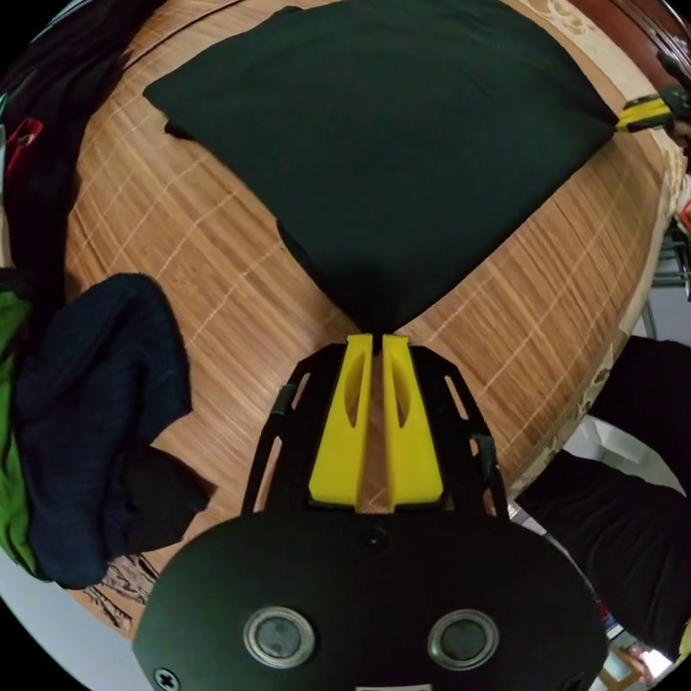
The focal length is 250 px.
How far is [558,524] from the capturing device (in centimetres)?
25.2

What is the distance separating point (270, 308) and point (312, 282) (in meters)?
0.04

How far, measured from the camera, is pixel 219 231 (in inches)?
7.04

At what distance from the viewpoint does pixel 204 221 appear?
0.580ft

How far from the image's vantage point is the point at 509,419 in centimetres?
20.5

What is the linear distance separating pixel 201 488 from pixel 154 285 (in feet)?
0.59

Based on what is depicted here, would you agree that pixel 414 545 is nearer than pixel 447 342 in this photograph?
Yes

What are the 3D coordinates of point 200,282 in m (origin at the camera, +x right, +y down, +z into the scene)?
(-0.116, -0.049, 0.183)

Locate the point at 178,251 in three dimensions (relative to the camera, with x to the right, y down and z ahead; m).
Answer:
(-0.139, -0.076, 0.178)

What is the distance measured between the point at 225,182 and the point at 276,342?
0.466 feet

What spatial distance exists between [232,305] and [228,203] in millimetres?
84

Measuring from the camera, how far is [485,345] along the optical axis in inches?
7.76

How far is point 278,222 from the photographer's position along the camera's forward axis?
0.598ft

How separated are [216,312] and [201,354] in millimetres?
36

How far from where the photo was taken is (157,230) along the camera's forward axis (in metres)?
0.17

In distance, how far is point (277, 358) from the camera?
0.19 meters

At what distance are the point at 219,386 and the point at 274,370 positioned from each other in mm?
50

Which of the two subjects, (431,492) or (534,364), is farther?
(534,364)

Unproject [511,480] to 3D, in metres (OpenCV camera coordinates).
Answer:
(0.175, 0.148, 0.215)

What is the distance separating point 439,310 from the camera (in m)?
0.19
